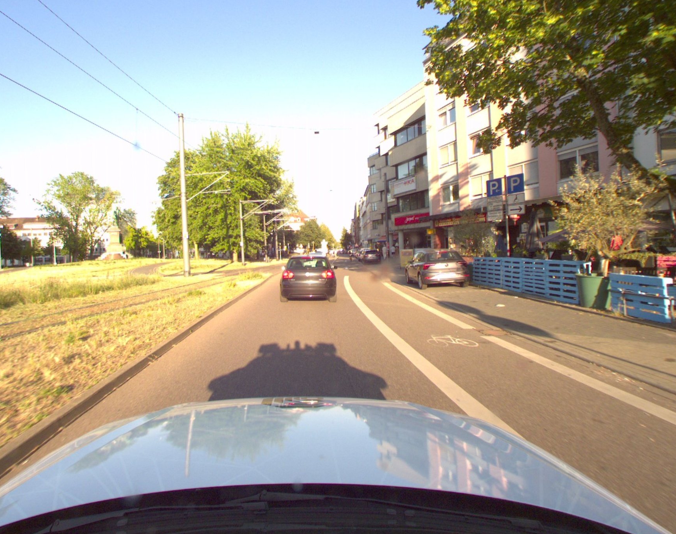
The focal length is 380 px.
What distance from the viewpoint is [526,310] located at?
9.49 meters

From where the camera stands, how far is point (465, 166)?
2856 cm

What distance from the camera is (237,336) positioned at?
6.87m

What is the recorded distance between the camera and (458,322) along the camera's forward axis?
8.47 meters

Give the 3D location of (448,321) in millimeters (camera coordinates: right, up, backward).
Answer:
(2272, -1144, -8509)

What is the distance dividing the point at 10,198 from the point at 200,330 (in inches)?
3101

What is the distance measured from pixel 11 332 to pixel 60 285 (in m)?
8.11

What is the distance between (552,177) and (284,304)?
1878 cm

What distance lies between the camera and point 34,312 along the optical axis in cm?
961

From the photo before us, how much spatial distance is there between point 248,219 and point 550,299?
35.7 metres

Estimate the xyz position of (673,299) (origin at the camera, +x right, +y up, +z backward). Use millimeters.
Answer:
(6721, -625, -8801)

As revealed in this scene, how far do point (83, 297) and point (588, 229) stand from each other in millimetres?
15402

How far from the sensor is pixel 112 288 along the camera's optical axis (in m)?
15.9

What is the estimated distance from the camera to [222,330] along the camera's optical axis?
727 centimetres

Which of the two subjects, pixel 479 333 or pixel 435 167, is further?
pixel 435 167

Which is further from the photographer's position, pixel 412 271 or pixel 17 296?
pixel 412 271

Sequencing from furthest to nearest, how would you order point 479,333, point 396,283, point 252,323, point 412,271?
point 396,283
point 412,271
point 252,323
point 479,333

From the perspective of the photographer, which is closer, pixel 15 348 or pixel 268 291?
pixel 15 348

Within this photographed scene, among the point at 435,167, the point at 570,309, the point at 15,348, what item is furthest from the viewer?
the point at 435,167

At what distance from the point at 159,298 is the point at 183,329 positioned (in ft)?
21.6

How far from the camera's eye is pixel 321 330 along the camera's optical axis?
7.36m

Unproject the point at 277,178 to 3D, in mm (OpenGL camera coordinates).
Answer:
(-7538, 10609, -45213)

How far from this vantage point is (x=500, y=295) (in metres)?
11.9
